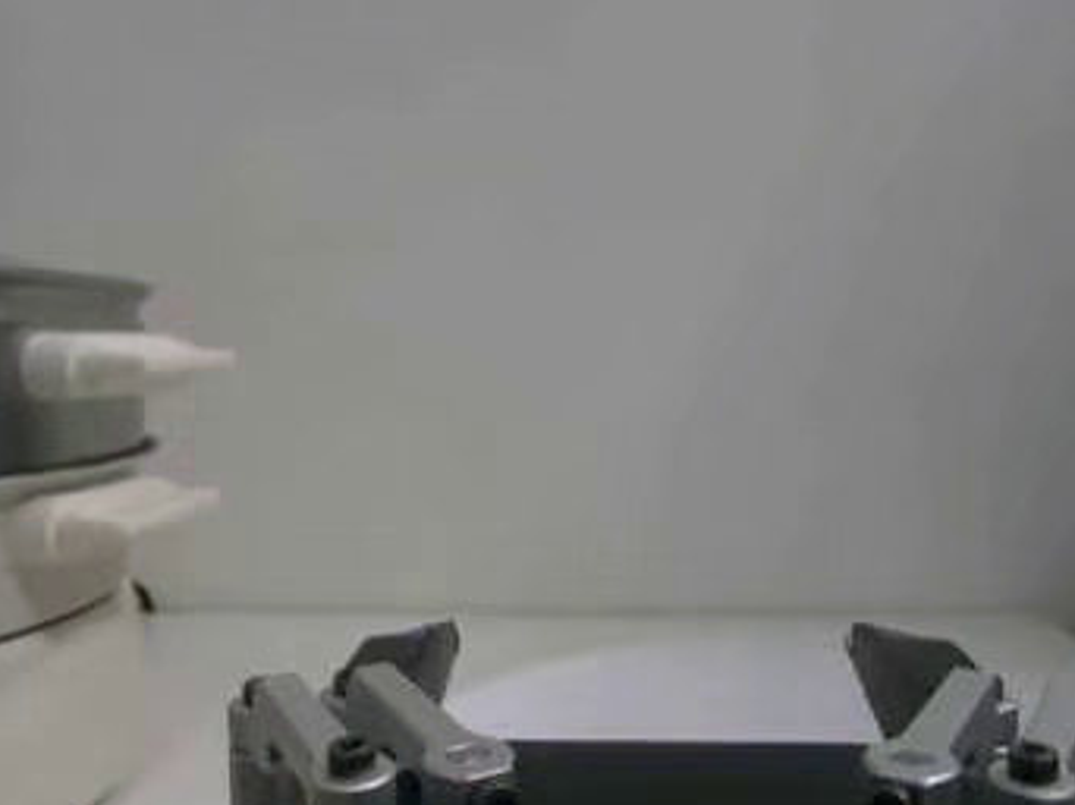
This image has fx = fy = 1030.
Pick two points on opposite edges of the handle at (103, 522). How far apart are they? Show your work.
Physical size ≈ 8.4 cm
Edge pixels: (6, 543), (218, 498)
Apparent size = √((218 − 6)² + (543 − 498)²) = 217 px
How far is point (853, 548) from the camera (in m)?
0.747
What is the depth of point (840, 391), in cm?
73.7
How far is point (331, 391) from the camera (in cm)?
72.7
